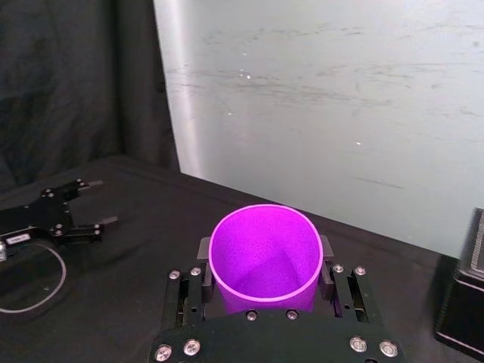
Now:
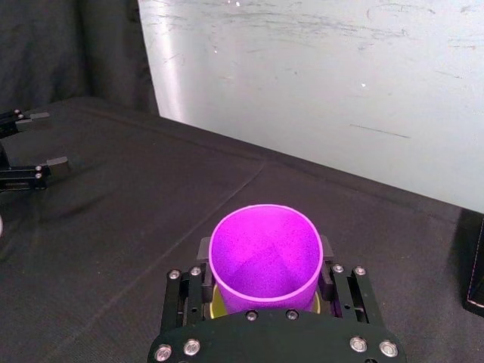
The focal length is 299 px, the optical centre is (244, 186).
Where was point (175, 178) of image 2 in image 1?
[197, 229]
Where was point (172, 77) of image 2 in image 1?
[191, 134]
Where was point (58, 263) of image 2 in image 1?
[106, 302]
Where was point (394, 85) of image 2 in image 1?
[385, 144]
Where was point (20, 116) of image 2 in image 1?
[82, 184]
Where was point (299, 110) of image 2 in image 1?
[304, 163]
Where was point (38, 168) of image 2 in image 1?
[96, 226]
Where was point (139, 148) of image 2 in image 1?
[166, 202]
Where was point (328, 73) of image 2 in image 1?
[328, 133]
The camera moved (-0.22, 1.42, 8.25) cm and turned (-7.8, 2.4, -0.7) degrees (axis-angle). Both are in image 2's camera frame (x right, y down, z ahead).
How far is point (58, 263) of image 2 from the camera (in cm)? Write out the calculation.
In image 1: (106, 302)
Lens distortion: small
Corrected for the turn = (106, 302) rotated by (7.8, -2.4, 0.7) degrees = (96, 257)
Shift in x = 96 - 58 = 38 px
Pixels from centre = 96 - 244 = -148 px
Depth = (focal length * move right - pixels from centre * move ahead) / shift = (299 * (-0.22) - (-148) * 8.25) / 38 = (-65.78 - (-1221)) / 38 = 1155.22 / 38 = 30.4 cm
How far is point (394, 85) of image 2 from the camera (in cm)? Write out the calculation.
In image 1: (385, 144)
Lens distortion: small
Corrected for the turn = (385, 144) rotated by (7.8, -2.4, 0.7) degrees = (374, 104)
Shift in x = 374 - 394 = -20 px
Pixels from centre = 374 - 244 = 130 px
Depth = (focal length * move right - pixels from centre * move ahead) / shift = (299 * (-0.22) - 130 * 8.25) / (-20) = (-65.78 - 1072.5) / (-20) = -1138.28 / (-20) = 56.9 cm
